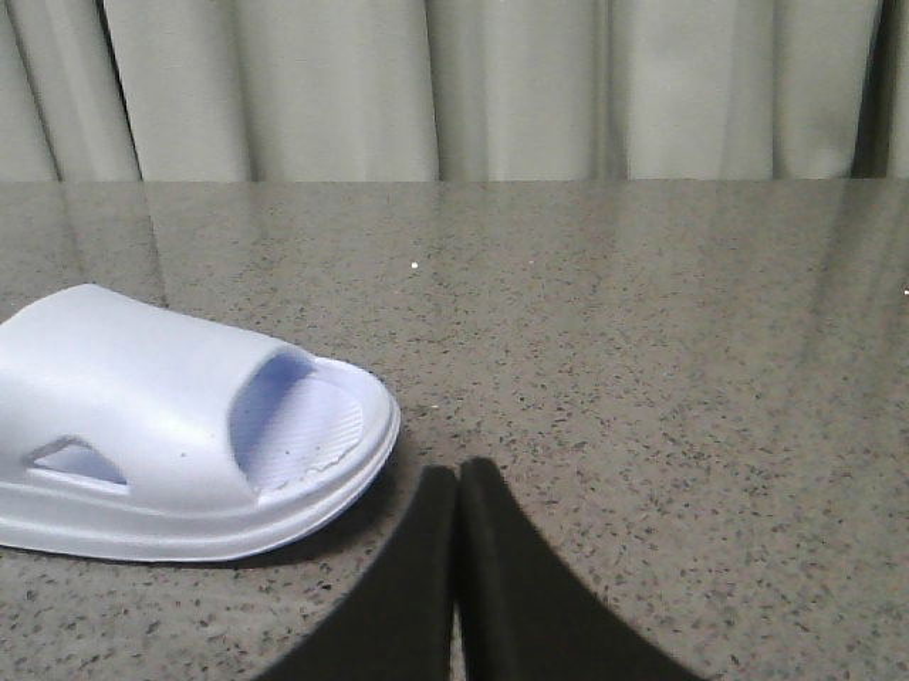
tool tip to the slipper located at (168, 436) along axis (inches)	3.3
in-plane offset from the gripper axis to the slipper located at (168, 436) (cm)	8.5 to the left and 3.1 down
